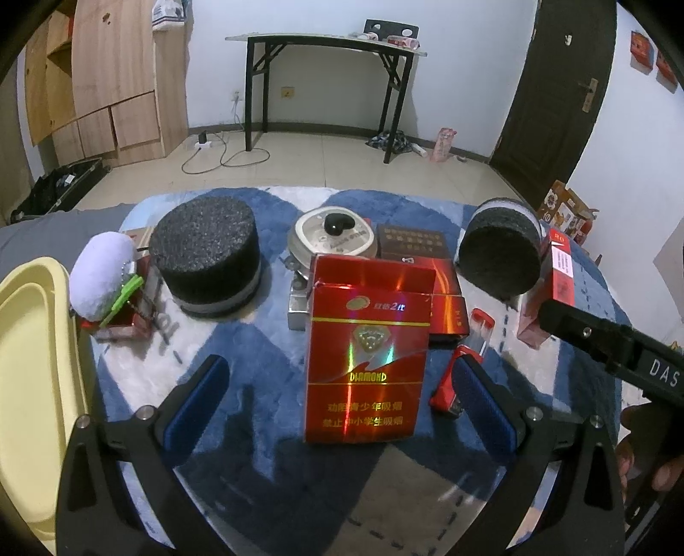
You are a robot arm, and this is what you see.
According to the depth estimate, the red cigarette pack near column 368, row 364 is 12.1 cm from the camera.
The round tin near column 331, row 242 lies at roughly 14.7 cm from the camera.
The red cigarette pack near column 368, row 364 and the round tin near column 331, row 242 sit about 6.8 cm from each other.
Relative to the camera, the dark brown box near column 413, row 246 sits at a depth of 20.1 cm.
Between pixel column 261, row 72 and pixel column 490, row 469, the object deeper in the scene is pixel column 261, row 72.
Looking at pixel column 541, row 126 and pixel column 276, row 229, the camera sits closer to pixel column 276, row 229.
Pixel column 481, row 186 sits 158.5 cm from the camera.
